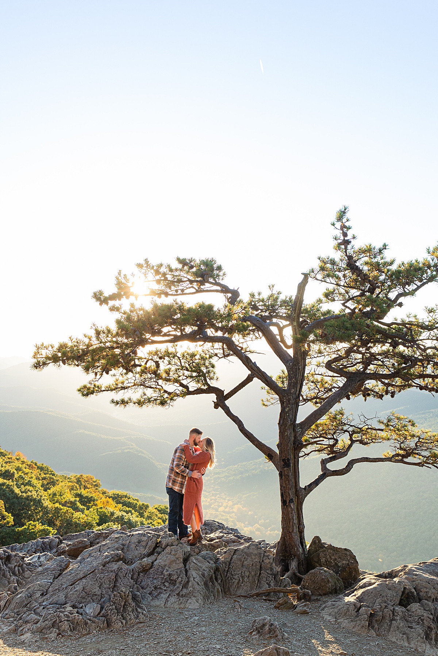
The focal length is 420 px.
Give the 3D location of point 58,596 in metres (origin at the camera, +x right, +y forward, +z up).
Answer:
(-2.28, 5.93, -3.83)

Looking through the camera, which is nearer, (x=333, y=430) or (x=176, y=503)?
(x=176, y=503)

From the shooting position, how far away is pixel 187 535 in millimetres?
7926

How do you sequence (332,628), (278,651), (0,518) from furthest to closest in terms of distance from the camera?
1. (0,518)
2. (332,628)
3. (278,651)

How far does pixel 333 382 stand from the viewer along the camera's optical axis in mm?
10266

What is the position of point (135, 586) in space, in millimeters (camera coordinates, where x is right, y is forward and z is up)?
(-1253, 6285, -3909)

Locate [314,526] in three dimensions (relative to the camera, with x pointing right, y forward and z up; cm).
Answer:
(1401, 6091, -2912)

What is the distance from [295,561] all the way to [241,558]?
1.18 metres

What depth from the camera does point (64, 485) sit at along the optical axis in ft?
87.6

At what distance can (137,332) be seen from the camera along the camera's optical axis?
25.0 feet

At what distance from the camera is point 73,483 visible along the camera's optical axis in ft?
107

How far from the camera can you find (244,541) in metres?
8.62

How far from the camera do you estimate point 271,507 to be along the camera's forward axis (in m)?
74.6

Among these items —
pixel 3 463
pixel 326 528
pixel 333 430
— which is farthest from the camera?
pixel 326 528

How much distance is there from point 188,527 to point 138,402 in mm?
2832

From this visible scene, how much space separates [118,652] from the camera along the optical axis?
4.58 m

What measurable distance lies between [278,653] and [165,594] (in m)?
2.50

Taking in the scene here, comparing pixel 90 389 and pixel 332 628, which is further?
pixel 90 389

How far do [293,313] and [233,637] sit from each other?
5694 mm

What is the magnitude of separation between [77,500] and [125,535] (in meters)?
16.9

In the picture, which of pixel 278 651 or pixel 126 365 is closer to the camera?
pixel 278 651

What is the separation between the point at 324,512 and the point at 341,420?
62.0 m

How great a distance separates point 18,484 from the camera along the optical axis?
17766 millimetres
